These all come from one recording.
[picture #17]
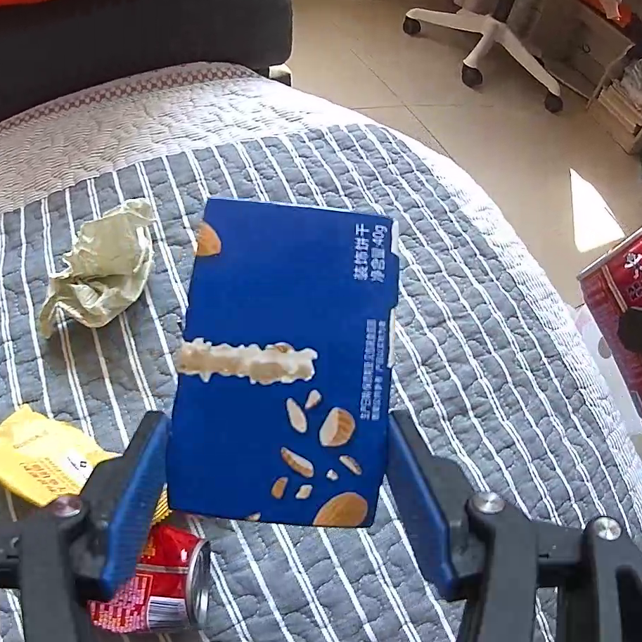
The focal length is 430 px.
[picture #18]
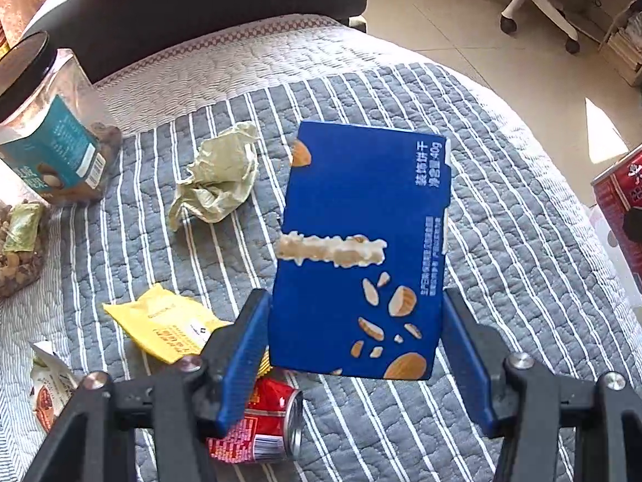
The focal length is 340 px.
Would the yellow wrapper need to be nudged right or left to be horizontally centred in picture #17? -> right
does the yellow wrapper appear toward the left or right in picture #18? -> left
